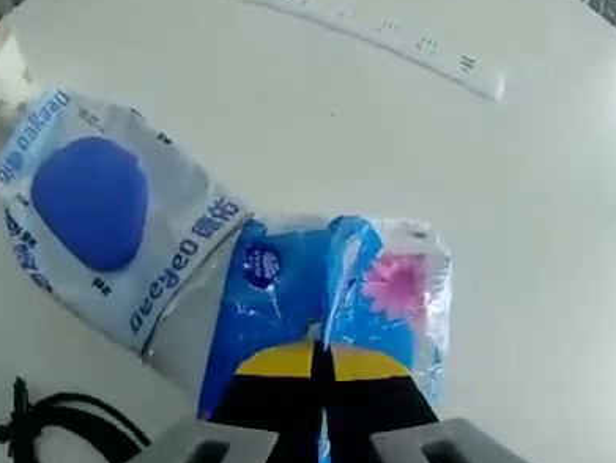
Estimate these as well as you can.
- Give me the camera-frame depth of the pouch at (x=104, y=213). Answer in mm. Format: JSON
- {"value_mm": 173}
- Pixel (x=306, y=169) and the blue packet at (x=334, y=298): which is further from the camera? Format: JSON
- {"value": "pixel (x=306, y=169)"}
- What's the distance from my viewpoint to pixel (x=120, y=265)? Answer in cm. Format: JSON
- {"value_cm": 16.7}
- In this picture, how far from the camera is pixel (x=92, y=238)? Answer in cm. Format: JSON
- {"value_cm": 16.8}
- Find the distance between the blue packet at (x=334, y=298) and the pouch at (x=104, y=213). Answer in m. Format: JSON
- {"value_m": 0.147}
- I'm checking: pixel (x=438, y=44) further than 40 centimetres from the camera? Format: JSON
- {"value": false}
